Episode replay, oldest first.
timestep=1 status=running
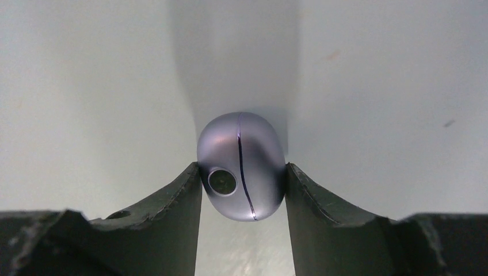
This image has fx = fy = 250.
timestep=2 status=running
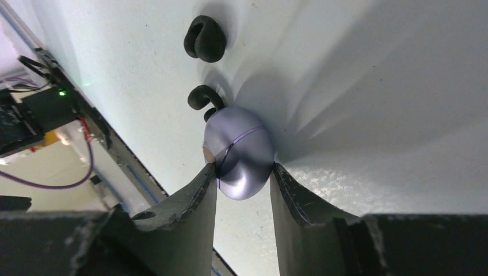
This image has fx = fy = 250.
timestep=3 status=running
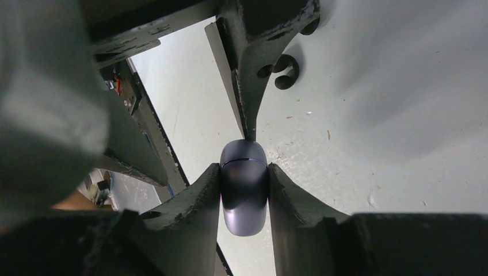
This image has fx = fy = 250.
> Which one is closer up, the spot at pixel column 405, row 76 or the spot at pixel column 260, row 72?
the spot at pixel column 260, row 72
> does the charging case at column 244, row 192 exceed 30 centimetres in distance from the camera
nope
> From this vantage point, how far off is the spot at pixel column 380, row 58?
14.8 centimetres
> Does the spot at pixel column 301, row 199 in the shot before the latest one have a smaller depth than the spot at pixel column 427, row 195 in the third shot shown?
yep
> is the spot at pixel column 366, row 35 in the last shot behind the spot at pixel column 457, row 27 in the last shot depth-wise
yep
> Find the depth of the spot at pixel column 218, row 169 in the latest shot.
13.0 centimetres
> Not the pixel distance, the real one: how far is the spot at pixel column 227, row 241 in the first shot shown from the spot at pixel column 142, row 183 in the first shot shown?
7.5 centimetres
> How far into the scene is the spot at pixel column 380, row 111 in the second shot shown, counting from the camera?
9.4 centimetres
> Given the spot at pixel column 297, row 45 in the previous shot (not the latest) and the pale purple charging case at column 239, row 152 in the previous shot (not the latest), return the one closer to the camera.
the spot at pixel column 297, row 45 in the previous shot (not the latest)
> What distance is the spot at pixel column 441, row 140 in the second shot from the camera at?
8.5 centimetres
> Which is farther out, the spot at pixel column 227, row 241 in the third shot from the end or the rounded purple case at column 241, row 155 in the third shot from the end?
the spot at pixel column 227, row 241 in the third shot from the end
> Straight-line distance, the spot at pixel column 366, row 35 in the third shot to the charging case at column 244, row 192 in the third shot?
12.0 centimetres
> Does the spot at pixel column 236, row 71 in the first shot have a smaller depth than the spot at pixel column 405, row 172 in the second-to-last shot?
nope
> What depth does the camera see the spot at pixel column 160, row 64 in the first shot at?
13.6 centimetres
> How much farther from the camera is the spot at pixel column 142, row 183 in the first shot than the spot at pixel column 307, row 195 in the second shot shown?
7.4 centimetres
